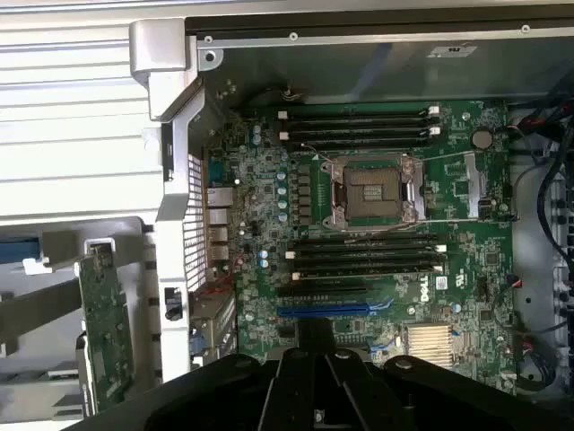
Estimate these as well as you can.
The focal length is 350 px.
depth of the motherboard located at <269, 180> ... 35.5 cm.
camera-to-spot at pixel <463, 81> distance ... 30.6 cm.
depth at the spot at pixel <456, 338> ... 35.6 cm.
